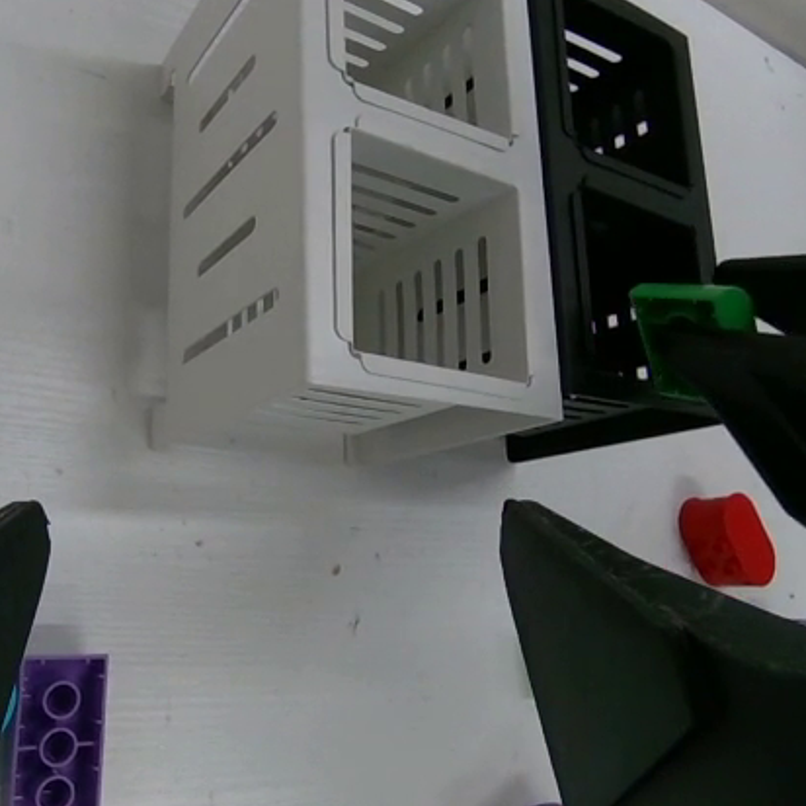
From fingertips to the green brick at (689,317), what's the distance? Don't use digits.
nineteen centimetres
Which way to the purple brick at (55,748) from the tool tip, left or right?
left
